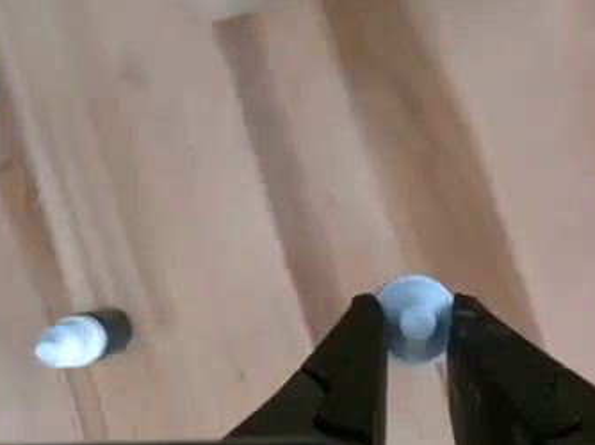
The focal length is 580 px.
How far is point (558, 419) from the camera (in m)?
0.062
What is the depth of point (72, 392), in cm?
22.9
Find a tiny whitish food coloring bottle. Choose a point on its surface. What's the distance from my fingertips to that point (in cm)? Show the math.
Where the fingertips would meet: at (421, 319), depth ≈ 10.9 cm
Tiny whitish food coloring bottle: at (73, 342), depth ≈ 19.4 cm
Forward = object depth − fingertip depth = 19.4 − 10.9 = 8.5 cm
Right of the fingertips ≈ -10.9 cm
Down from the fingertips ≈ 2.2 cm
Straight-line distance = √(forward² + right² + down²) = √(8.5² + (-10.9)² + 2.2²) = 14.0 cm
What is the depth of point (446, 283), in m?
0.231
